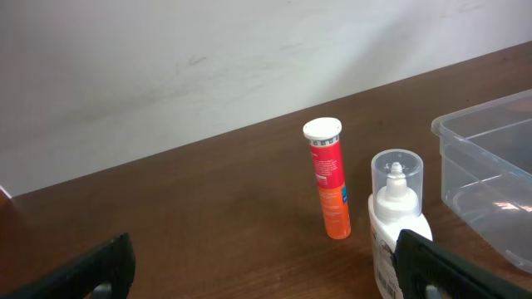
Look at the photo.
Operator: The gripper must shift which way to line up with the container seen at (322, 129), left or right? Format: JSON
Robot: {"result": "right"}
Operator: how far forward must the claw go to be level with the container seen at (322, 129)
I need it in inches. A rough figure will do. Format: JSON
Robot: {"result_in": 6}
